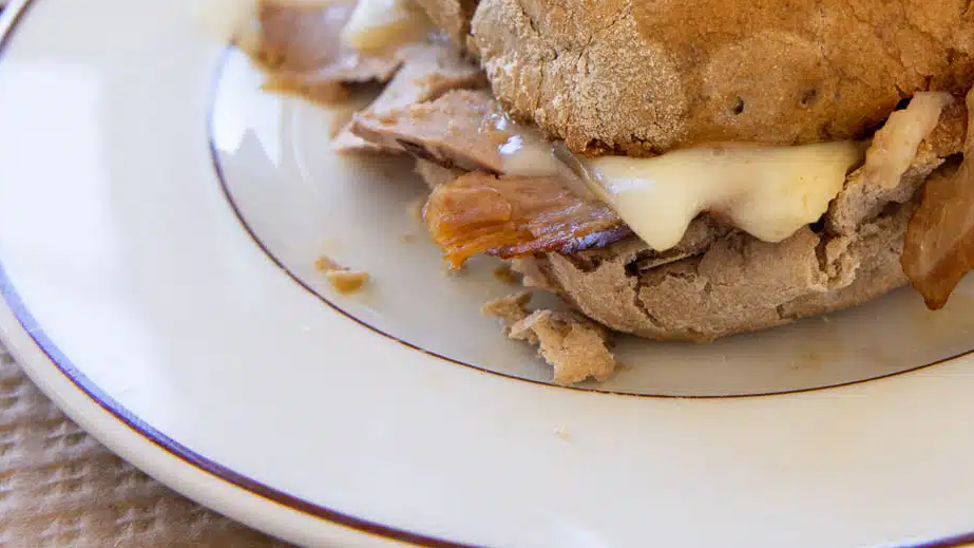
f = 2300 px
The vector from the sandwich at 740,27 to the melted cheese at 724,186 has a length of 0.02 m.
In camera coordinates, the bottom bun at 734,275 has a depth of 0.31 m.
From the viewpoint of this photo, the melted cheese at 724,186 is 0.31 m away.
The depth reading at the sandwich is 0.30 m.
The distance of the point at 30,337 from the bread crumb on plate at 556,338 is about 0.07 m.
